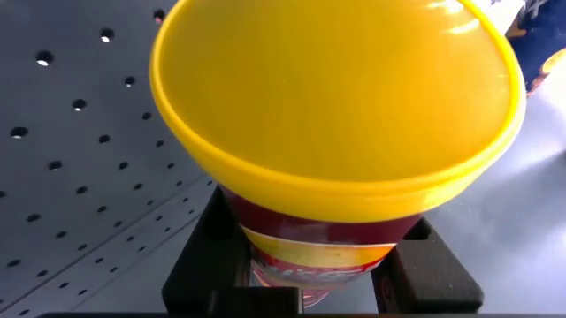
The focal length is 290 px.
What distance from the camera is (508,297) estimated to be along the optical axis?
0.777 feet

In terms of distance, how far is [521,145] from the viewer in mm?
345

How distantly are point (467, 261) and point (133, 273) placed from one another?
296mm

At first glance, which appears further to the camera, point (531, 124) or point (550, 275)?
point (531, 124)

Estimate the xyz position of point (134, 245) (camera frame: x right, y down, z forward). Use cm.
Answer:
(-12.8, 7.1, 24.9)

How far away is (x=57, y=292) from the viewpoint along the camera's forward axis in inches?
8.65

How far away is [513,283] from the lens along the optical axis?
0.24m

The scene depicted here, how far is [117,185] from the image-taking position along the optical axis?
0.19 metres

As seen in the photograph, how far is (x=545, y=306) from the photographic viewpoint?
0.23 meters

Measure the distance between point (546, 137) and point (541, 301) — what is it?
8.56 inches

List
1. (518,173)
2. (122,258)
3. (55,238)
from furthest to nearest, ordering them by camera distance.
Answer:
(518,173) > (122,258) > (55,238)

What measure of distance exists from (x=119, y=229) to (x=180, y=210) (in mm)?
52

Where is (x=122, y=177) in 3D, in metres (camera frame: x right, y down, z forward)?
(-0.106, 0.010, 0.190)

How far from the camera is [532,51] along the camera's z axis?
0.957ft

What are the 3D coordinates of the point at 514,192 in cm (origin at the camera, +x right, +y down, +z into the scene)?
(24.4, 3.1, 30.3)

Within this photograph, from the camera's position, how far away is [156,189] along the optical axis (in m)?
0.22

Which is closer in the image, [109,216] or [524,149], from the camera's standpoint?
[109,216]

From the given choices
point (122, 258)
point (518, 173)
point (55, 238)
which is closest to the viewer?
point (55, 238)

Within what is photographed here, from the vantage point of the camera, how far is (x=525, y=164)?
0.33m

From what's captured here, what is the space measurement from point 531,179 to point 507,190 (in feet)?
0.12

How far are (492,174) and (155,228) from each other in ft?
1.15

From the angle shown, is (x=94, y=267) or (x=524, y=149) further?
(x=524, y=149)

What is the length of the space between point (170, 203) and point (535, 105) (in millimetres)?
474
